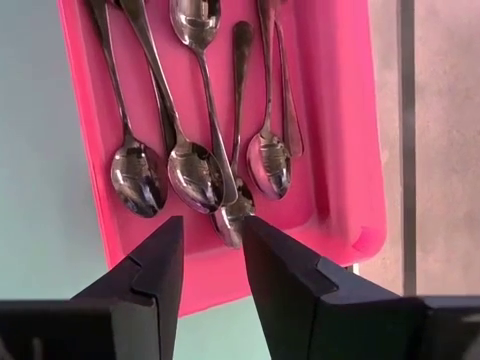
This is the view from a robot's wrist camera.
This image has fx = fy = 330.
1. With 27 cm more along my pointing direction, would I still be short of the pink tray seen at (328, 213)? (Y/N)
N.
2. What lateral correction lines the TCP up with the pink tray seen at (328, 213) in cm? Round it.
10 to the right
